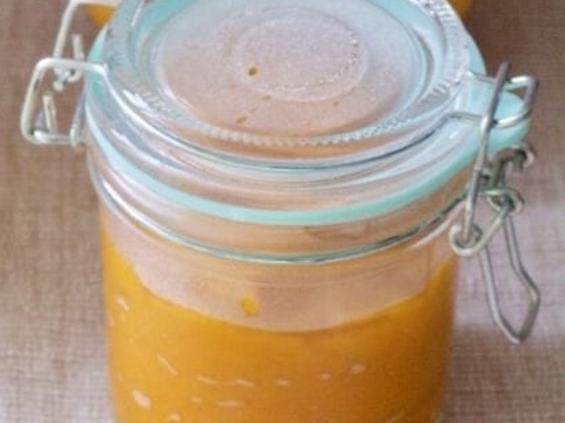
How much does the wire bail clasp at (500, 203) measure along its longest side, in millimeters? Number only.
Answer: 69
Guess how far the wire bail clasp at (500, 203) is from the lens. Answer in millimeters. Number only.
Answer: 680
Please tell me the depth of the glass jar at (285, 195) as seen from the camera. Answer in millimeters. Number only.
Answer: 644
